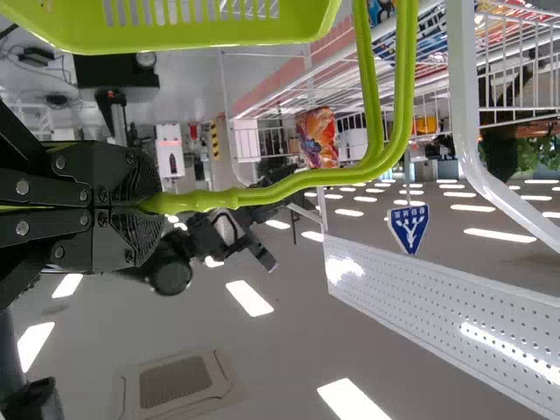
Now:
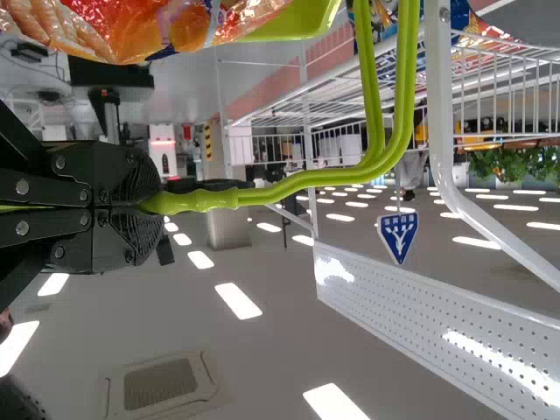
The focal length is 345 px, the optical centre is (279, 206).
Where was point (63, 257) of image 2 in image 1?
on the gripper
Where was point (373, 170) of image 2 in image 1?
moved
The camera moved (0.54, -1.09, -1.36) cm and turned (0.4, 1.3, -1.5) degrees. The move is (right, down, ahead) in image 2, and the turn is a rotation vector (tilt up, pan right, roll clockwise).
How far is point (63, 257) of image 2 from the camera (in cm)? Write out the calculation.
In image 1: it moves with the camera, so can't triangulate
Estimated depth ~ 14.5 cm
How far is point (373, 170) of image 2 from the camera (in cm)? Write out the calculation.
In image 1: it moved, so can't triangulate
Estimated depth ~ 20.4 cm
